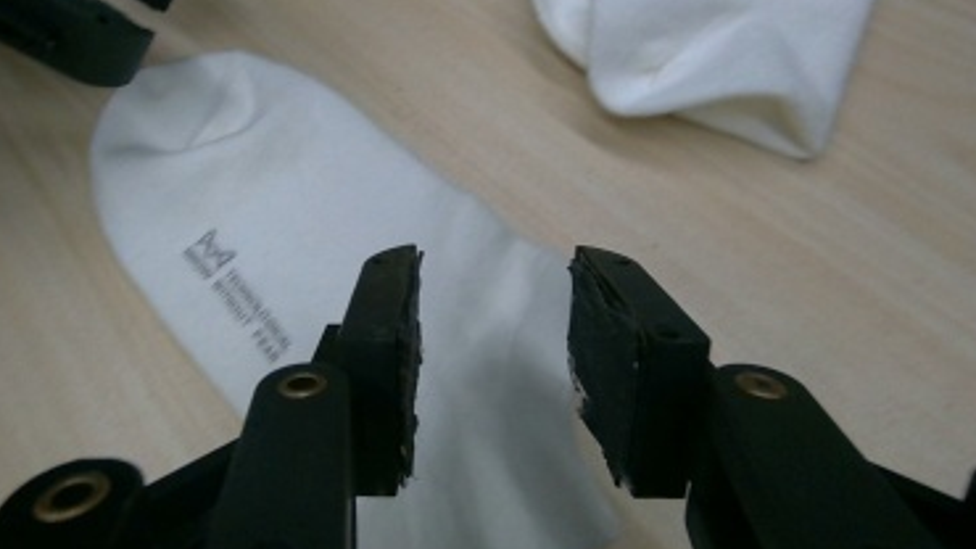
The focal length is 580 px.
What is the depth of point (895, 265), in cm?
14.4
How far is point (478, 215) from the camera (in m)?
0.157
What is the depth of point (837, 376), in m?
0.133
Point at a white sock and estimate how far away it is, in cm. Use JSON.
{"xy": [708, 25], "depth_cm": 16.3}
